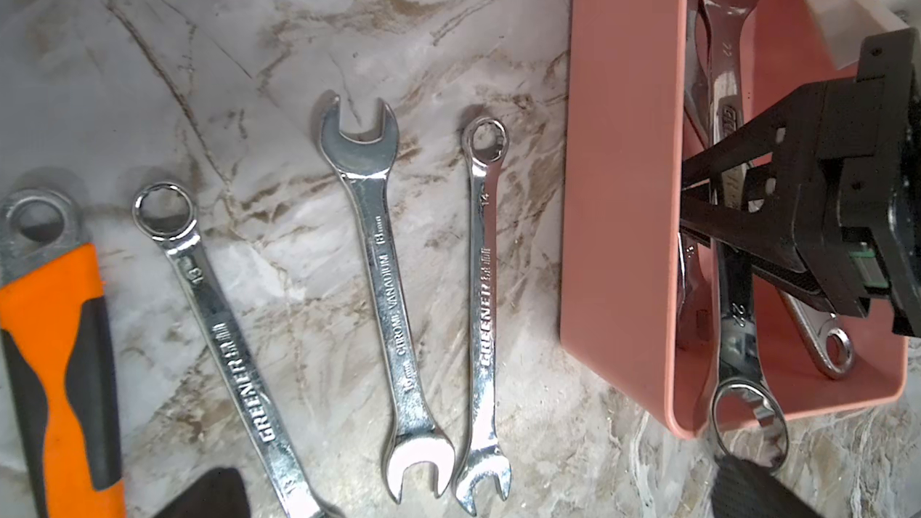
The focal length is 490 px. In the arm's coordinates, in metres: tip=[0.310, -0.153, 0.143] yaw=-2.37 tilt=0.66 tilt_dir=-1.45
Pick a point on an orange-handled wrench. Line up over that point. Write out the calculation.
Orange-handled wrench: pixel (56, 337)
Going straight down, the gripper lands at: (355, 345)
Error right in the picture ≈ -0.101 m
Error up in the picture ≈ 0.014 m
Picture right, in the arm's axes = (cos(yaw), sin(yaw)) = (cos(-2.37), sin(-2.37)) = (-0.717, -0.697)
Picture up, in the arm's axes = (-sin(yaw), cos(yaw)) = (0.697, -0.717)
Move = error right · picture right + error up · picture up = -0.101 · (-0.717, -0.697) + 0.014 · (0.697, -0.717) = (0.082, 0.060) m
Target = tip + move = (0.310, -0.153) + (0.082, 0.060) = (0.392, -0.093) m
Distance to move = √(0.082² + 0.060²) = 0.102 m
Lined up already (within 0.02 m)? 0.102 ≥ 0.02, so no
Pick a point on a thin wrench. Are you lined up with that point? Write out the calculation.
Thin wrench: pixel (482, 461)
Going straight down, the gripper lands at: (355, 345)
Error right in the picture ≈ 0.060 m
Error up in the picture ≈ -0.057 m
Picture right, in the arm's axes = (cos(yaw), sin(yaw)) = (cos(-2.37), sin(-2.37)) = (-0.717, -0.697)
Picture up, in the arm's axes = (-sin(yaw), cos(yaw)) = (0.697, -0.717)
Move = error right · picture right + error up · picture up = 0.060 · (-0.717, -0.697) + (-0.057) · (0.697, -0.717) = (-0.083, -0.001) m
Target = tip + move = (0.310, -0.153) + (-0.083, -0.001) = (0.227, -0.154) m
Distance to move = √((-0.083)² + (-0.001)²) = 0.083 m
Lined up (within 0.02 m)? 0.083 ≥ 0.02, so no
